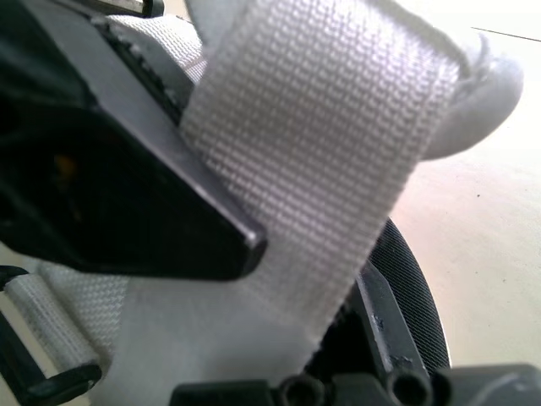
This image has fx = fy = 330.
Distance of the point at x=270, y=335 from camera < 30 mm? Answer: no
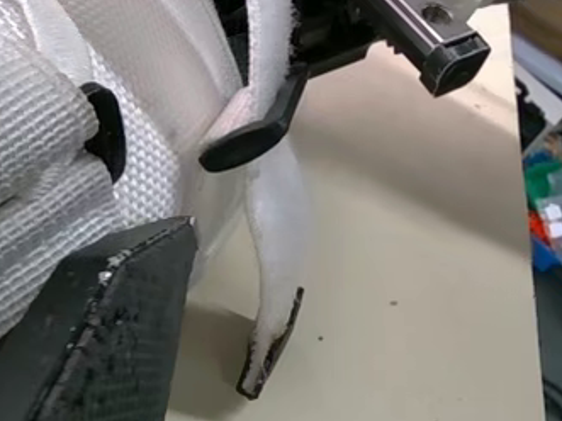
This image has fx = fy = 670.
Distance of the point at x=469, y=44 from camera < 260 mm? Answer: yes
